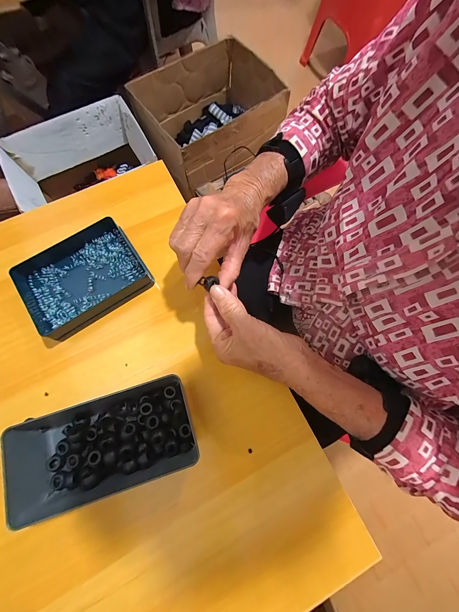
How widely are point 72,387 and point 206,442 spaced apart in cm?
17.9

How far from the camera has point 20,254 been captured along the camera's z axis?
0.350 metres

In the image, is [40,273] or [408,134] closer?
[408,134]

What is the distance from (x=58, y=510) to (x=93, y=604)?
11.6 centimetres

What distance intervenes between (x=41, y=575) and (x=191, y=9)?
128.3 cm

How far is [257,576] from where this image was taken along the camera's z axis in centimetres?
25.1

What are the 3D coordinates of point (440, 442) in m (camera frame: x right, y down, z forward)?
(0.190, 0.123, 0.218)

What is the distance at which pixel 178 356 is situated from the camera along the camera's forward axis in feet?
1.029

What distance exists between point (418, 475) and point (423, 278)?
0.575 feet

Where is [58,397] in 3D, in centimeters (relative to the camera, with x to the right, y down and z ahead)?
(-20.9, 11.2, 29.7)

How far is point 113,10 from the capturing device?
648 mm

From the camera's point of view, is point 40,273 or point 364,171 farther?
point 40,273

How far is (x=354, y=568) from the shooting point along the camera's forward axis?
254 millimetres

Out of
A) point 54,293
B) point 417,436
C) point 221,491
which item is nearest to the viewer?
point 417,436

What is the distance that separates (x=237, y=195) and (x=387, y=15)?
3.871ft

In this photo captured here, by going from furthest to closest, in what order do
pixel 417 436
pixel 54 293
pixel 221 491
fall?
pixel 54 293 > pixel 221 491 > pixel 417 436

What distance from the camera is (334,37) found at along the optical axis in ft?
4.004

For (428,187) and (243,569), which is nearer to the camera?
(428,187)

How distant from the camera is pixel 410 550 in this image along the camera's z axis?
67.6cm

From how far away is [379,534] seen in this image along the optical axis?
67.8 centimetres

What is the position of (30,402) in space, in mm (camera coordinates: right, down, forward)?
(-242, 118, 295)

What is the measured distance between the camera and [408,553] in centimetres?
67.2

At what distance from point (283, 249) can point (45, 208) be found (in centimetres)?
37.7
